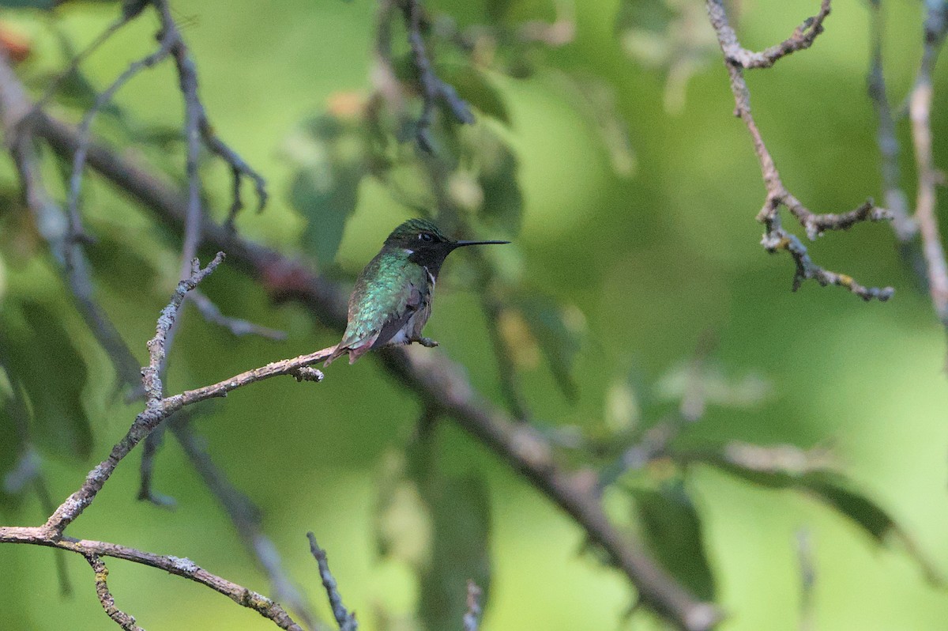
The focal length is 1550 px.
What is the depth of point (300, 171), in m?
0.68
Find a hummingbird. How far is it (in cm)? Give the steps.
Pixel: (397, 289)
Endpoints: (327, 365), (437, 227)
Size in the image = √((437 - 327)² + (365 - 227)²) = 176 px
True size ≈ 5.5 cm
Distance = focal length × true size / size in the image = 1550 × 5.5 / 176 = 48.4 cm
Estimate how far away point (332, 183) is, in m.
0.67
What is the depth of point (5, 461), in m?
0.68
